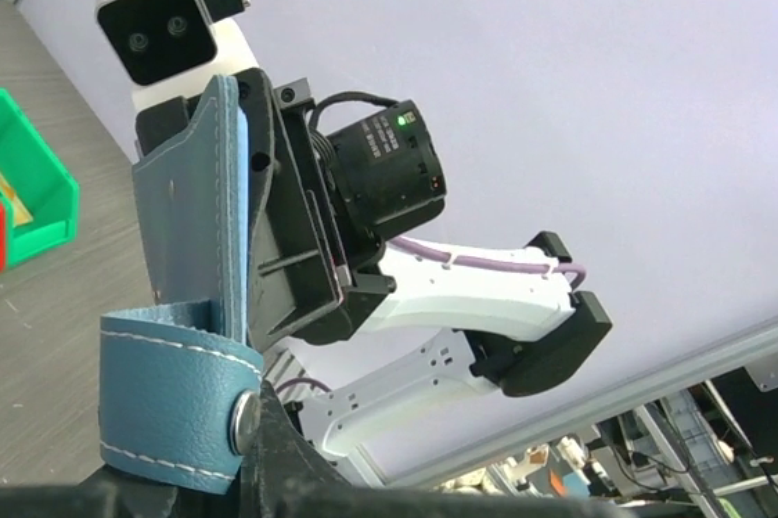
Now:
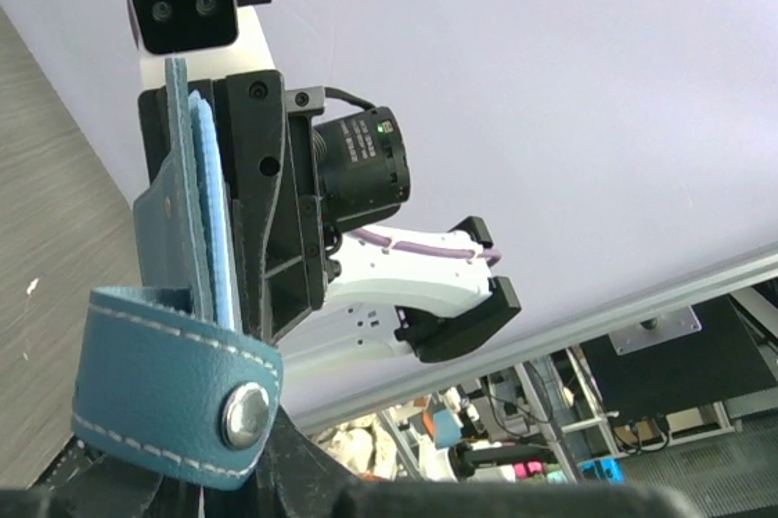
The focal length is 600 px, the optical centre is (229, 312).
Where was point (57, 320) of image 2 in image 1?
hidden
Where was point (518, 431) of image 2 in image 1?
[653, 484]
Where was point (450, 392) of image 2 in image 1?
[570, 446]
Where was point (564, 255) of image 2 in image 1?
[674, 285]
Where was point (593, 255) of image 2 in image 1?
[708, 283]
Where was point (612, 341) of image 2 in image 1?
[752, 376]
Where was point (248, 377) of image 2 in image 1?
moved
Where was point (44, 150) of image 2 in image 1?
[134, 230]
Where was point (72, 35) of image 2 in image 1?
hidden
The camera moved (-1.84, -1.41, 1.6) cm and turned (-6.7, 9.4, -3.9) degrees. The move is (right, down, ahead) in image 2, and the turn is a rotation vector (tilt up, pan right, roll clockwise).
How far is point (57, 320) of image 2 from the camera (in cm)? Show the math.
Same point in image 1: hidden, so can't triangulate
Depth ≈ 68.4 cm
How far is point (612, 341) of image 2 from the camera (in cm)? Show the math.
Same point in image 1: (752, 376)
Lens distortion: small
Without the rotation = (752, 376) rotated by (6.7, -9.4, 3.9) degrees = (594, 330)
Shift in x = 594 - 612 = -18 px
Pixels from centre = 594 - 229 = 365 px
Depth = (focal length × move right - pixels from centre × move ahead) / shift = (600 × (-1.84) - 365 × 1.6) / (-18) = (-1104 - 584) / (-18) = -1688 / (-18) = 93.8 cm
